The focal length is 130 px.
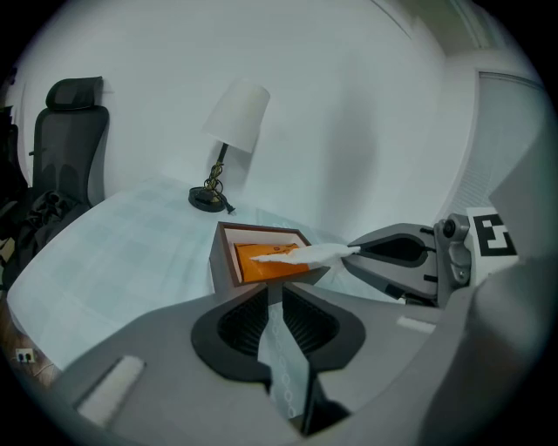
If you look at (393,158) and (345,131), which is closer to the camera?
(345,131)

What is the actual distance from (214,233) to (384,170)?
2.692 feet

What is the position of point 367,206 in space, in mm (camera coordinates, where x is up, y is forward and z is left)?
(89, 656, -500)

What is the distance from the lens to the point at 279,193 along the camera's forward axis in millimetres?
548

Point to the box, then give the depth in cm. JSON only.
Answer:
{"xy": [225, 257], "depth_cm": 16.0}

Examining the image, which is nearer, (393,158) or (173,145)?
(173,145)

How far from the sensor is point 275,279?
170mm

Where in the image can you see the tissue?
(306, 253)

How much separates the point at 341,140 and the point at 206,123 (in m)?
0.500

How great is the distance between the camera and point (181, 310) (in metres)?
0.057

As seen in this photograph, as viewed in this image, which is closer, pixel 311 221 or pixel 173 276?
pixel 173 276

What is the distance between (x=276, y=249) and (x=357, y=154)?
57.7cm

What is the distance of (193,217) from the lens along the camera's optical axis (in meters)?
0.322

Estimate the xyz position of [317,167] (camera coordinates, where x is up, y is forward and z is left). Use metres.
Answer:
(0.228, 0.516, -0.165)

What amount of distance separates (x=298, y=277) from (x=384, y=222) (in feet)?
2.872

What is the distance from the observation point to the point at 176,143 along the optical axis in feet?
1.227

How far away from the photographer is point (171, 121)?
32.9cm

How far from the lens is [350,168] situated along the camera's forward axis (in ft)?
1.755

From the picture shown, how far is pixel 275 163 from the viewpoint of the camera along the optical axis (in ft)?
1.586
